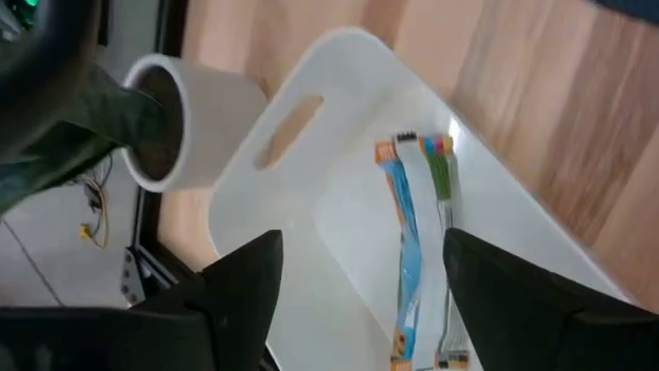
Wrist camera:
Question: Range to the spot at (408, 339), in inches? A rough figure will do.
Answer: 8 inches

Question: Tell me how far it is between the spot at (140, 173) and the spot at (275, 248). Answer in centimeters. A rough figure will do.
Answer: 21 centimeters

